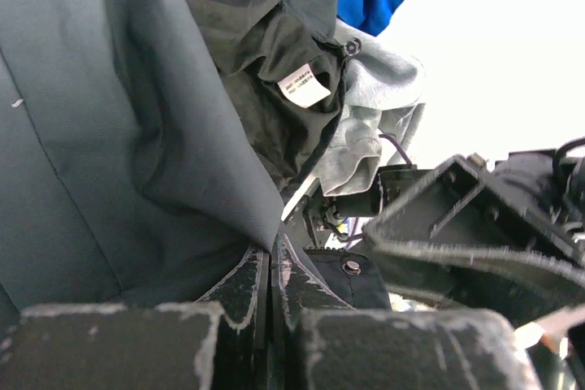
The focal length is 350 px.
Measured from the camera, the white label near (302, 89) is 34 cm away.
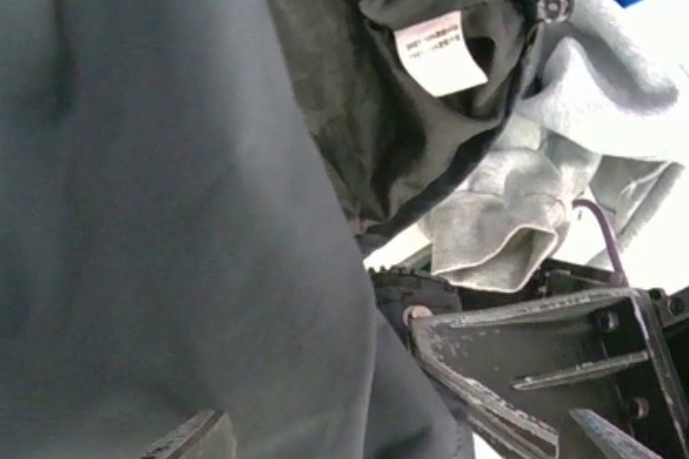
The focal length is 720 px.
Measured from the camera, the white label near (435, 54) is 36 cm away.
